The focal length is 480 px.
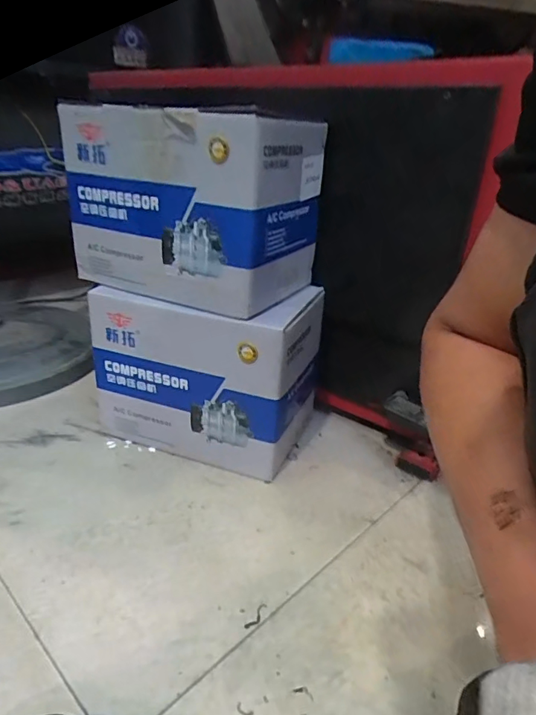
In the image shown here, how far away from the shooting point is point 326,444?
0.74m

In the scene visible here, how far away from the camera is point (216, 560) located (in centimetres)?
52.0

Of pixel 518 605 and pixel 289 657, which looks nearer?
pixel 518 605

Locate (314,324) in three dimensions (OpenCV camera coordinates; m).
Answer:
(0.066, -0.047, 0.692)

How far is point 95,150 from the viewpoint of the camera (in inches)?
22.64

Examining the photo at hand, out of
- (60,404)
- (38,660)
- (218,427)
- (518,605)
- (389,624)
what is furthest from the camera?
(60,404)

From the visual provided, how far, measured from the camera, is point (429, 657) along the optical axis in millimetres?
432

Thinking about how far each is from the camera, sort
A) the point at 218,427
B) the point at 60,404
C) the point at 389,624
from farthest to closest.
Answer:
the point at 60,404, the point at 218,427, the point at 389,624

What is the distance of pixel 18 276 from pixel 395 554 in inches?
45.35

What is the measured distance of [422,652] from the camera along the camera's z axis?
0.44m

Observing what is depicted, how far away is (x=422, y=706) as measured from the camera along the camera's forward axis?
1.285 ft

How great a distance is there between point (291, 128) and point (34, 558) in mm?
546

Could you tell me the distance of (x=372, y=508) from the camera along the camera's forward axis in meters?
0.61

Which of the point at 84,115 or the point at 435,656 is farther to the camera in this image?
the point at 84,115

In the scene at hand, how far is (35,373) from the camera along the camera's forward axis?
0.82 metres

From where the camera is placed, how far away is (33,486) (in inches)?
23.99

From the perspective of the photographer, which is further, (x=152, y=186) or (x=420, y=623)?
(x=152, y=186)

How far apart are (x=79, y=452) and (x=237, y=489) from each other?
0.23m

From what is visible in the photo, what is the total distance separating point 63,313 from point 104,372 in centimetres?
43.6

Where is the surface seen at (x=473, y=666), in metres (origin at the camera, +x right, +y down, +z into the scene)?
(0.178, 0.268, 0.421)

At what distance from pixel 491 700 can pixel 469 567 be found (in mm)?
388

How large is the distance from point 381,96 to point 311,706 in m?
0.66

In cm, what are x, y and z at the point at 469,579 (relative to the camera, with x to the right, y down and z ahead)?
(21.2, 23.3, 51.0)
